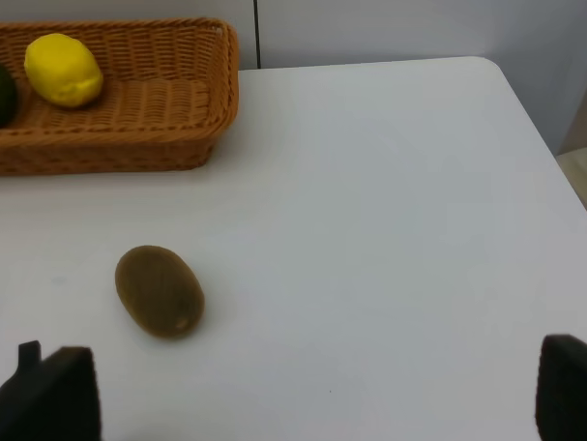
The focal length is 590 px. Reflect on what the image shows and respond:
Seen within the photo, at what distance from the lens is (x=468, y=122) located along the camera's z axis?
0.61 m

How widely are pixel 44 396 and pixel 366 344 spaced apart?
0.35 m

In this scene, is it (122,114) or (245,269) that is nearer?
(245,269)

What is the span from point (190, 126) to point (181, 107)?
0.12 metres

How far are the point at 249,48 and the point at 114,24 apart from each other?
14.9 centimetres

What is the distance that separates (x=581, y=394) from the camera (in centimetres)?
10.1

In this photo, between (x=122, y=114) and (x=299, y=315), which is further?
(x=122, y=114)

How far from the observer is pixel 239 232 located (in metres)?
0.50

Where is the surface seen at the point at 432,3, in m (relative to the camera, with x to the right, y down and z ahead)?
(0.153, -0.238, 0.650)

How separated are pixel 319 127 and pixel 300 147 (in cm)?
3.9

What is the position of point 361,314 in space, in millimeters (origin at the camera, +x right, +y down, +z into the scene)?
(51, 71, 444)

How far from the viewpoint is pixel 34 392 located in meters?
0.10

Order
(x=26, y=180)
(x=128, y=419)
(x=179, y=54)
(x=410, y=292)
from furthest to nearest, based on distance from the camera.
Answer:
1. (x=179, y=54)
2. (x=26, y=180)
3. (x=410, y=292)
4. (x=128, y=419)

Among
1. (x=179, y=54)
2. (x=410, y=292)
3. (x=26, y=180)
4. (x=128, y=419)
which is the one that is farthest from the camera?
(x=179, y=54)

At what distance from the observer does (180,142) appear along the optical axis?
0.50 metres

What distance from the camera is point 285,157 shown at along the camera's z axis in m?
0.57

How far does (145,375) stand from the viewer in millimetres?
407

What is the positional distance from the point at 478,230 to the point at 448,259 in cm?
4.5

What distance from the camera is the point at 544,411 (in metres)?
0.12

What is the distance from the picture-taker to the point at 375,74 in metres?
0.67

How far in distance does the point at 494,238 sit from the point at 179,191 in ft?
0.91

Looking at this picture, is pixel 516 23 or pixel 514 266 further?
pixel 516 23

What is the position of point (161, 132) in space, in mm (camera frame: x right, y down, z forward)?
(-110, -73, 491)
